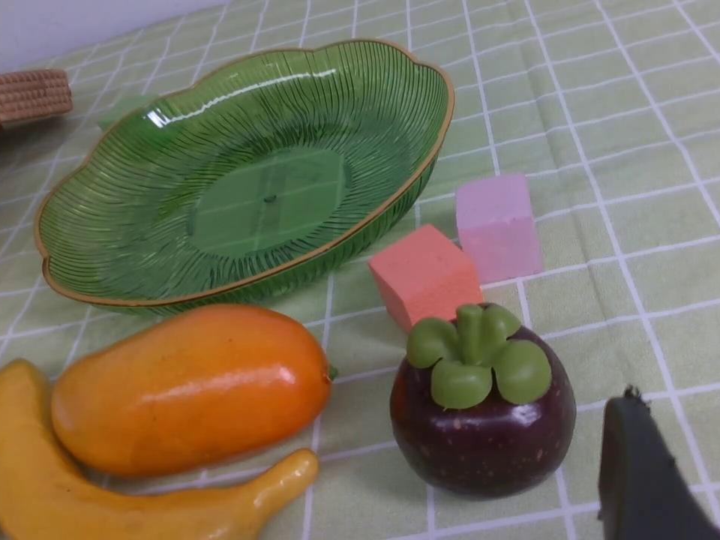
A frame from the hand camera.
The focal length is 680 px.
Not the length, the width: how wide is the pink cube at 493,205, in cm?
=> 3.4 centimetres.
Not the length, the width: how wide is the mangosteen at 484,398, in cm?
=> 6.1 centimetres.
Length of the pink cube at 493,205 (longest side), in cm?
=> 4.9 centimetres.
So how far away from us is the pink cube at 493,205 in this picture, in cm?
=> 31.4 centimetres.
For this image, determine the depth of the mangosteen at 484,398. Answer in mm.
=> 213 millimetres.
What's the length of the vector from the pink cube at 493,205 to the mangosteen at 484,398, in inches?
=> 4.9 inches.
